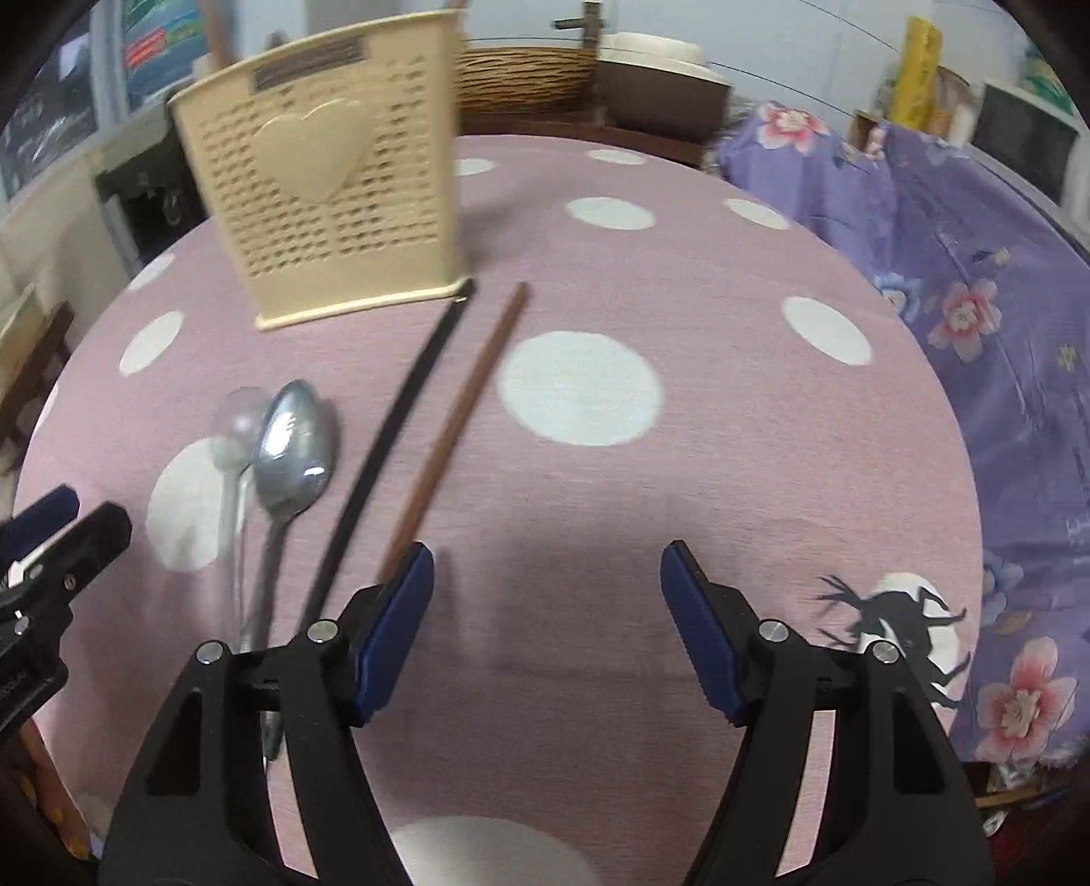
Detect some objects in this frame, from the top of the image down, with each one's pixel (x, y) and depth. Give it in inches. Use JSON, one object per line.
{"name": "dark brown container", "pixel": [687, 108], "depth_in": 19.0}
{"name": "metal spoon", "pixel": [237, 426], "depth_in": 5.8}
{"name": "metal spoon", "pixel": [294, 457], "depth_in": 5.3}

